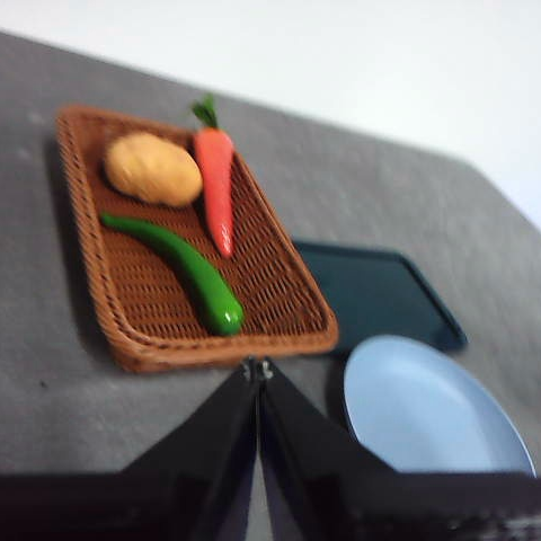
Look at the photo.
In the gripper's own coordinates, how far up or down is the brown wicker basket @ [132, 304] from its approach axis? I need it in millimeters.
down 93 mm
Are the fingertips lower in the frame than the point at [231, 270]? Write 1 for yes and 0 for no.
1
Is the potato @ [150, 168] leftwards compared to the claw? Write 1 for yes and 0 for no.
1
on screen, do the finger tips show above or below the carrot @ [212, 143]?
below
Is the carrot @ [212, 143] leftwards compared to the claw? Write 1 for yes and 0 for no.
1
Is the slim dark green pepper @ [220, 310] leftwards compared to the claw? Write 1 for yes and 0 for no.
1
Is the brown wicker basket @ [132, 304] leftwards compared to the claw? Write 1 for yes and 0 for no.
1
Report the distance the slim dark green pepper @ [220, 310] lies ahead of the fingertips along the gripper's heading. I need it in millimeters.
244 mm
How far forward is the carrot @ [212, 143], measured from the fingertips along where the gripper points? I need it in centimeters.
40.8 cm
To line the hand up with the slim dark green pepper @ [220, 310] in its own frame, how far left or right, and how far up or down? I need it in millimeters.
left 29 mm; down 95 mm
